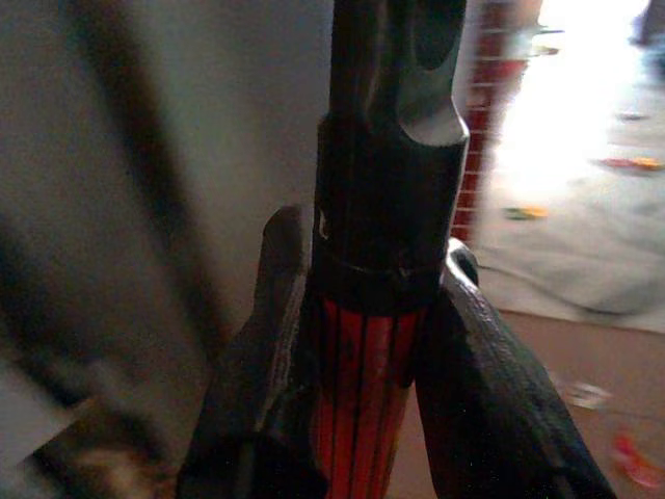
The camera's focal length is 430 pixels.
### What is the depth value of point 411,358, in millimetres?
77 millimetres

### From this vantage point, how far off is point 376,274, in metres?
0.065 metres

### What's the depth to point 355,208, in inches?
2.4 inches

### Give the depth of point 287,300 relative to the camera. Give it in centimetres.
7.1 centimetres

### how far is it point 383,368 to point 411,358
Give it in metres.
0.005 metres

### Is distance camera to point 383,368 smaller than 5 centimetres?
No

